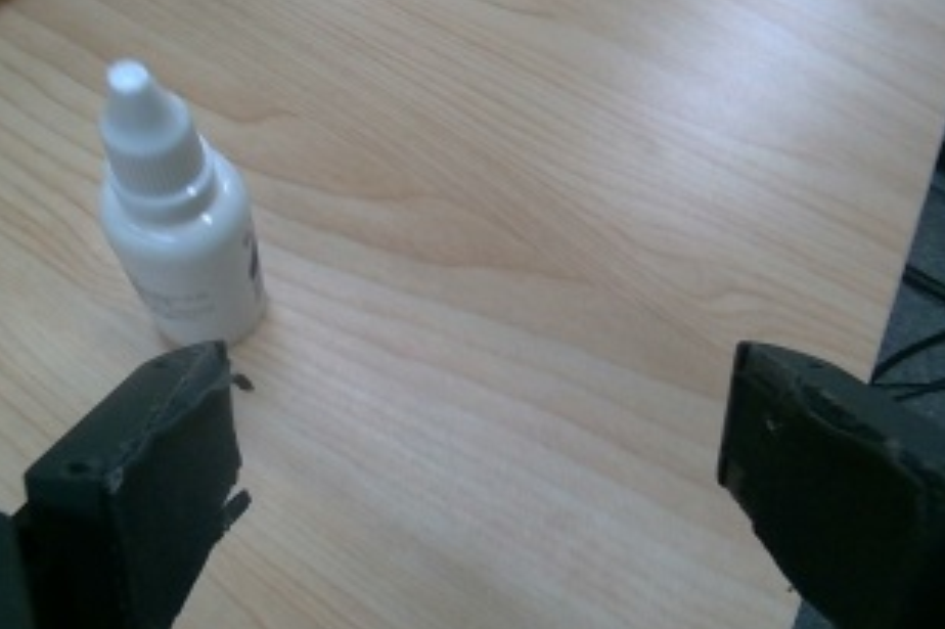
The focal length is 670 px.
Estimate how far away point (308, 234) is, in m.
0.196
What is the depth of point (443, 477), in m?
0.172
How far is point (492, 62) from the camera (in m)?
0.233
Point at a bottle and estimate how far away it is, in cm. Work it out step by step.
Position in the image: (179, 213)
Edge pixels: (107, 241), (236, 169)
Size in pixels = √((236 − 107)² + (241 − 169)²) = 148 px
True size ≈ 3.0 cm
Distance from the camera = focal length × true size ÷ size in pixels = 670 × 3.0 ÷ 148 = 13.6 cm
